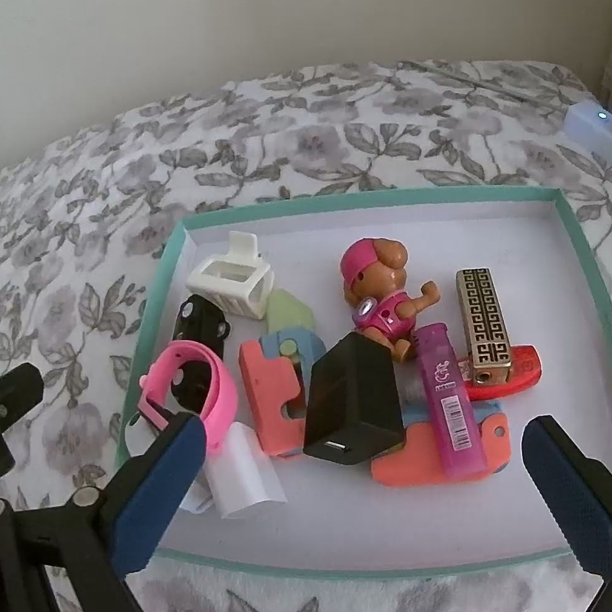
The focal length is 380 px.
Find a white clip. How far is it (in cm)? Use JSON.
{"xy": [233, 279], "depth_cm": 24.6}
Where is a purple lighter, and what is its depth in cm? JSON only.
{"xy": [449, 407], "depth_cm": 17.4}
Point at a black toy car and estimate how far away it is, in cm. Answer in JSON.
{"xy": [199, 323], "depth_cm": 21.9}
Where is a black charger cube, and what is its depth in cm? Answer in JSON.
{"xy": [350, 400], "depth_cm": 15.5}
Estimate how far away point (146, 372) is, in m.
0.22
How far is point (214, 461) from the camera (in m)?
0.16
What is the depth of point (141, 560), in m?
0.06
